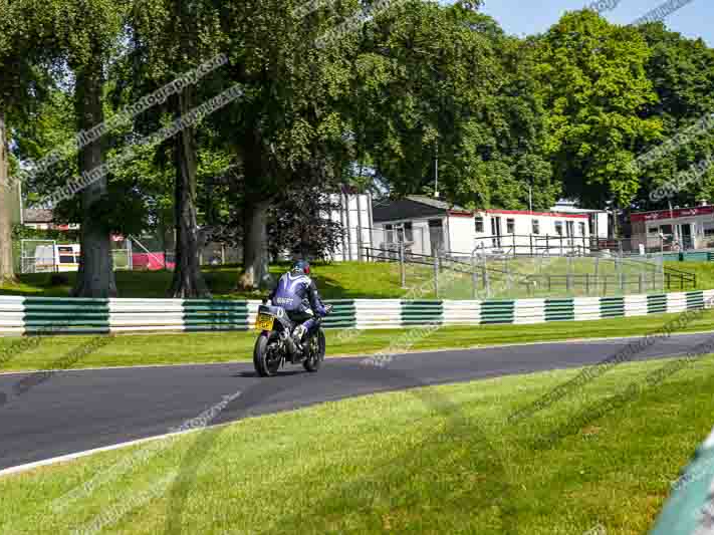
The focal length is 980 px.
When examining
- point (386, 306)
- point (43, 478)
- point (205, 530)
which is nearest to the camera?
point (205, 530)

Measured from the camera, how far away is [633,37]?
68125 millimetres

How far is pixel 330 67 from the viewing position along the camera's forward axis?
26.4 metres

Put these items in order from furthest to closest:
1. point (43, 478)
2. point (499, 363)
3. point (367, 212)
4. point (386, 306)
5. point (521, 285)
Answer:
point (367, 212) > point (521, 285) > point (386, 306) > point (499, 363) > point (43, 478)

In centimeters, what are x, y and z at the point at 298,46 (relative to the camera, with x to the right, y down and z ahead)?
(-148, -561, 2485)

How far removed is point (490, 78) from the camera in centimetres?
3242

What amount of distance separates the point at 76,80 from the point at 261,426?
17012mm

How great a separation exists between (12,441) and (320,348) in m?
7.16

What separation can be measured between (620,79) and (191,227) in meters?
43.9

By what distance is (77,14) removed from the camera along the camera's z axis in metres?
21.0

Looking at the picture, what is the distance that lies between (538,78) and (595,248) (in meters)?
19.7

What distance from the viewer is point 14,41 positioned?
70.1 feet

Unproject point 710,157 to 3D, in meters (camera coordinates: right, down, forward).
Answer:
(26.21, -8.19, 73.05)

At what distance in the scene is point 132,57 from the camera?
23417 millimetres

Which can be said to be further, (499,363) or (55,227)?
(55,227)

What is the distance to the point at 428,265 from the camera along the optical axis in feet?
155

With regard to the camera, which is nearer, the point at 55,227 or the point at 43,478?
the point at 43,478

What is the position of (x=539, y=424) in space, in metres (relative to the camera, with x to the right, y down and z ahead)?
(1.33, 1.14, 7.16)

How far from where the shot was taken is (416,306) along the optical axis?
3200 centimetres

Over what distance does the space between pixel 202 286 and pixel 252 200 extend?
19.4 feet

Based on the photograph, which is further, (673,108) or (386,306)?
(673,108)

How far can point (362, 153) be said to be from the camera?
32976 millimetres

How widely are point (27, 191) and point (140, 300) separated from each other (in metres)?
38.2
